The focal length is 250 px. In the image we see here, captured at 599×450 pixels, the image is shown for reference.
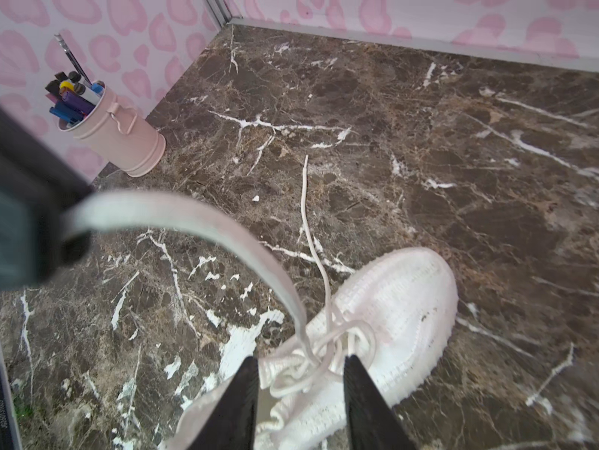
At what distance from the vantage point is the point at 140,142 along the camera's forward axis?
422mm

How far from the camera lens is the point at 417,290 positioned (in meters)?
0.210

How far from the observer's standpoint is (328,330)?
0.202 m

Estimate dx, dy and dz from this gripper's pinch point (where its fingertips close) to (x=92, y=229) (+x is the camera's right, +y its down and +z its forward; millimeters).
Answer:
(-32, -50, -54)

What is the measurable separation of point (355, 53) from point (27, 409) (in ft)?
2.186

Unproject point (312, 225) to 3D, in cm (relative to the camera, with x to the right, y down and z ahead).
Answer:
(1.6, 0.1, 30.0)

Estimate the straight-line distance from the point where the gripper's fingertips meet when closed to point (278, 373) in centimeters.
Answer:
10.4

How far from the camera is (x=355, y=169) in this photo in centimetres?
30.9

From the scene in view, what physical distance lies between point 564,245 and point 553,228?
0.049 ft

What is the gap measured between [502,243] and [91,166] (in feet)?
2.447

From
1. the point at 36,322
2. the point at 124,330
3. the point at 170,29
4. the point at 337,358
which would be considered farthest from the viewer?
the point at 170,29

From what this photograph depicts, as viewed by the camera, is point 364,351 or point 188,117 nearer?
point 364,351

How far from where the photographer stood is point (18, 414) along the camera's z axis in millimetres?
342

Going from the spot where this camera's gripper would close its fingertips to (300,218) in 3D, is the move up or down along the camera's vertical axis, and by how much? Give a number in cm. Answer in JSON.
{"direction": "up", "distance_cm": 5.8}

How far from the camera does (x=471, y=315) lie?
0.214 m

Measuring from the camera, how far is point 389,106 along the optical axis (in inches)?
12.92

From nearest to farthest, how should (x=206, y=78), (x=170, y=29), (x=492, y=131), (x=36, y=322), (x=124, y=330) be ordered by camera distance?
(x=492, y=131) < (x=124, y=330) < (x=36, y=322) < (x=206, y=78) < (x=170, y=29)

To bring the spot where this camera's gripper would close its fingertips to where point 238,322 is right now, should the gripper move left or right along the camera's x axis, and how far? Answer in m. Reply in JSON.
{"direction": "left", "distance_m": 0.068}

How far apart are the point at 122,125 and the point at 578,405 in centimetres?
57.6

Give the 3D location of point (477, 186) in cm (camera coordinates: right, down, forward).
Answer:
(17.9, -3.6, 25.3)

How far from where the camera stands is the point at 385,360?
7.65 inches

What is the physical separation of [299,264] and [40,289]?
0.471 metres

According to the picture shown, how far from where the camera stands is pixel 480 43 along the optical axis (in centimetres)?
32.4

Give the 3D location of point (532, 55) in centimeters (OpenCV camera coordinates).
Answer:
(26.7, -18.1, 28.8)

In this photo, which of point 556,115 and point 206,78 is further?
point 206,78

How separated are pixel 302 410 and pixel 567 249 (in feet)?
0.812

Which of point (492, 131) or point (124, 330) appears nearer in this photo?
point (492, 131)
